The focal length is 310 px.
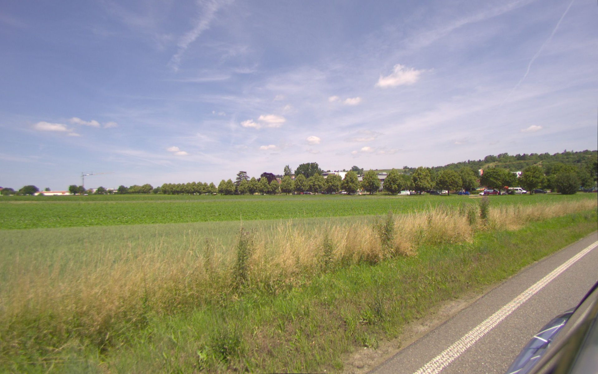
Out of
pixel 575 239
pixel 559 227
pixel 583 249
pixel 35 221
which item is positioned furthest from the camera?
pixel 35 221

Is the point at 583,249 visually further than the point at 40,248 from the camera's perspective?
No

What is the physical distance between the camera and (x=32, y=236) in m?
12.6

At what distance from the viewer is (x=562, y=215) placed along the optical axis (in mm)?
13299

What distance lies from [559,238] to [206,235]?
1102cm

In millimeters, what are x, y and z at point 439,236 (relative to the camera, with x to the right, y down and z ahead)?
(3358, 1184, 7197)

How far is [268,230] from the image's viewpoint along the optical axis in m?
13.3

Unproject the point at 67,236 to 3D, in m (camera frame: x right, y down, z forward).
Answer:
(-9.45, 2.10, 12.87)

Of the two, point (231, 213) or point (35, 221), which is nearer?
point (35, 221)

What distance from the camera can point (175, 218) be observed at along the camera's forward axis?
23189 mm

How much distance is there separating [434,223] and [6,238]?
15.1 m

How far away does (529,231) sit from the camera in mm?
9517

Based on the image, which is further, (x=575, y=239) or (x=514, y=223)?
(x=514, y=223)

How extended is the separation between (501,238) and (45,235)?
16307mm

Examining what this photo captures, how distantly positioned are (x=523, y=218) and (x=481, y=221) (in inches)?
153

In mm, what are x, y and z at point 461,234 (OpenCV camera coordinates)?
(4215, 1233, 7828)

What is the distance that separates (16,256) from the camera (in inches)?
321

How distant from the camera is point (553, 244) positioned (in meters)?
7.61

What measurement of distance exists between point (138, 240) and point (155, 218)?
13072 millimetres

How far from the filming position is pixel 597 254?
6667 mm

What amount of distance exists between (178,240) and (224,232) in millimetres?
2558

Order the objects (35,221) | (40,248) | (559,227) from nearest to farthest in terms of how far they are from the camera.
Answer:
(40,248) → (559,227) → (35,221)

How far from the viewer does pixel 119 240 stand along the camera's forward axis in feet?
36.2
